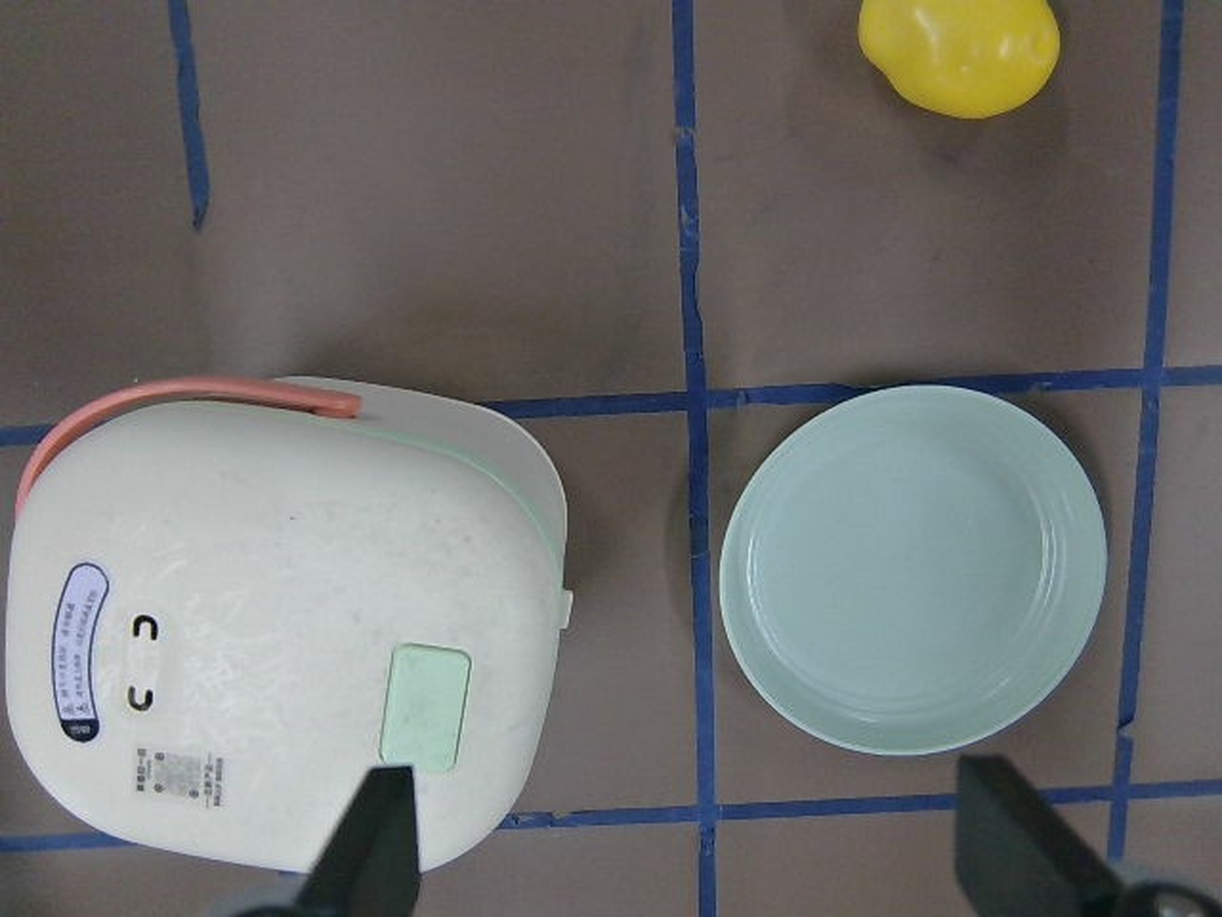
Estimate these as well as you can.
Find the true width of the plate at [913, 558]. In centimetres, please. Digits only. 20.3
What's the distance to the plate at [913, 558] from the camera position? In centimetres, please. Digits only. 47.0
